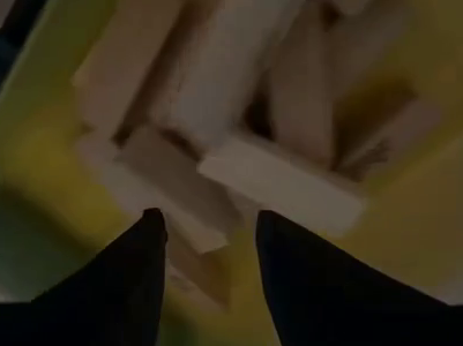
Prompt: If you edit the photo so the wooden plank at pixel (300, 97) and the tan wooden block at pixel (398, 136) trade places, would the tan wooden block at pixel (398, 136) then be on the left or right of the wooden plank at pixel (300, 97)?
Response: Left

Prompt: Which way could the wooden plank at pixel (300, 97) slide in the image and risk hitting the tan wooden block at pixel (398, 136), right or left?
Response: Right

